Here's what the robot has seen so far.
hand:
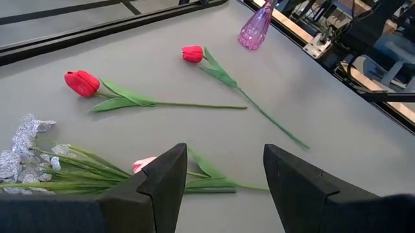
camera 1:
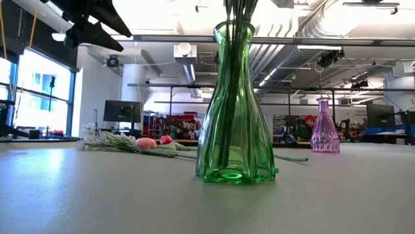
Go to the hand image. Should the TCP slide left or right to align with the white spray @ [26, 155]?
left

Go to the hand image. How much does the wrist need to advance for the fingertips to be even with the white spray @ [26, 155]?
about 5.3 inches

